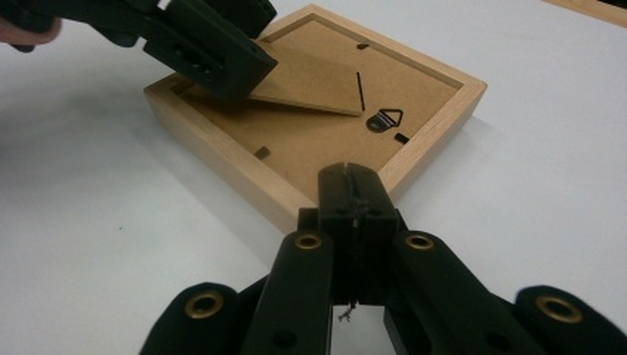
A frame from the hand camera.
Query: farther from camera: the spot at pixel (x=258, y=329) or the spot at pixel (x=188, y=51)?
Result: The spot at pixel (x=188, y=51)
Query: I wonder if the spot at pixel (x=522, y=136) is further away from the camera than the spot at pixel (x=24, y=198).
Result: Yes
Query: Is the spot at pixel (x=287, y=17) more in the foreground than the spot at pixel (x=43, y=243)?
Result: No
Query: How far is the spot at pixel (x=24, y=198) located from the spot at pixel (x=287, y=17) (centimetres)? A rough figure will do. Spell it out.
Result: Seventeen centimetres
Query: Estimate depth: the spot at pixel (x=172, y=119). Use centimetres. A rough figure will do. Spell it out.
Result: Fifteen centimetres
